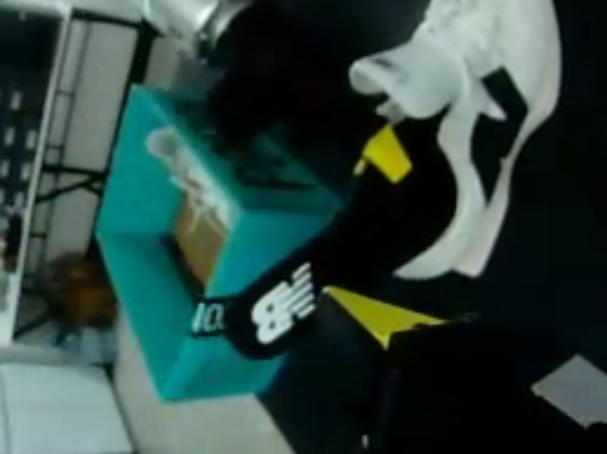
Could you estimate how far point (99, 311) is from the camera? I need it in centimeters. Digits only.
321.5
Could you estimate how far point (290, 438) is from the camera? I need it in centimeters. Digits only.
62.1
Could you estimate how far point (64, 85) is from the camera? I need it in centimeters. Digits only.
287.8
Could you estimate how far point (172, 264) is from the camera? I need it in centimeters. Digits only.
84.5
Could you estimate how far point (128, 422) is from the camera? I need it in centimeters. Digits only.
301.6
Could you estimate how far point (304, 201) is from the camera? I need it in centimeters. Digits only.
54.5
